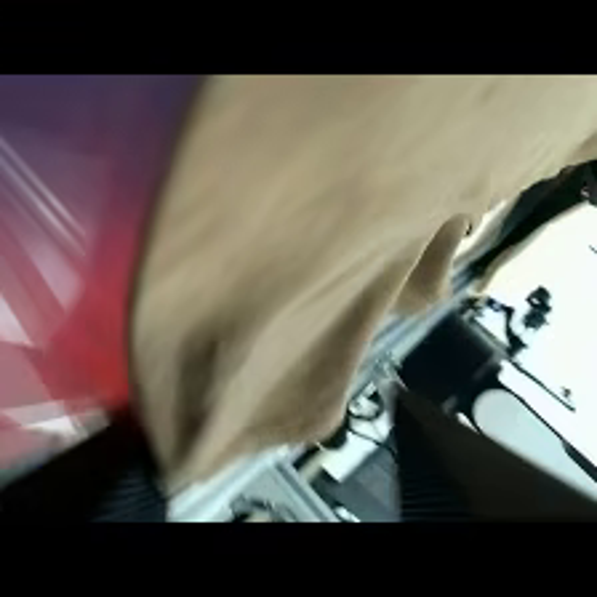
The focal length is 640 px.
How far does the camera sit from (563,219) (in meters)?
0.764

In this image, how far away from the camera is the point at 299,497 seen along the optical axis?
18.73 inches

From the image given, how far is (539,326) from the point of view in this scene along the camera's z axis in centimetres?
297.0

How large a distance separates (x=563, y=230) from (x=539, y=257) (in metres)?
0.050

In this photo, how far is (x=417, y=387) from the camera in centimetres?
72.6

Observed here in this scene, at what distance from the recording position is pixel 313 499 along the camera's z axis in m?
0.478

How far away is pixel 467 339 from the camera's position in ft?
2.317

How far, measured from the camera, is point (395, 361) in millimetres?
587

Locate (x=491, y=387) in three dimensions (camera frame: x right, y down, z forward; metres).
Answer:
(0.234, 0.087, 0.700)

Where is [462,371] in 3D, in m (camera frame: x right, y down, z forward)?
(0.202, 0.069, 0.702)

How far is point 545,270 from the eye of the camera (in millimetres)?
843

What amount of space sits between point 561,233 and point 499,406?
9.30 inches

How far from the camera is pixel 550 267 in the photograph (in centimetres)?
83.6

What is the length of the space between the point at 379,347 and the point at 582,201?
0.352 meters

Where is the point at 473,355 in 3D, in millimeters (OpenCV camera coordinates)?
(214, 52, 702)
